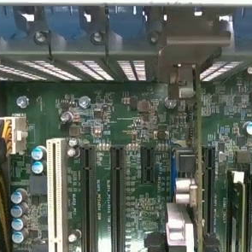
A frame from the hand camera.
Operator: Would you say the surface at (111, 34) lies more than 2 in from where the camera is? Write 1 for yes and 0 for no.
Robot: 1
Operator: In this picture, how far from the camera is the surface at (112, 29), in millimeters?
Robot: Estimated at 115 mm.
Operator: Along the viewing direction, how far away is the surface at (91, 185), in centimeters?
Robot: It's about 23.4 cm away.
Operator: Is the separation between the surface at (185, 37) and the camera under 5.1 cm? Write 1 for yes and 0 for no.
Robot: 0
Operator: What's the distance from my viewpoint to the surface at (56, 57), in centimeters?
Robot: 13.3 cm from the camera.
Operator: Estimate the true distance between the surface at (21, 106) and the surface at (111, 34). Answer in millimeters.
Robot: My estimate is 133 mm.
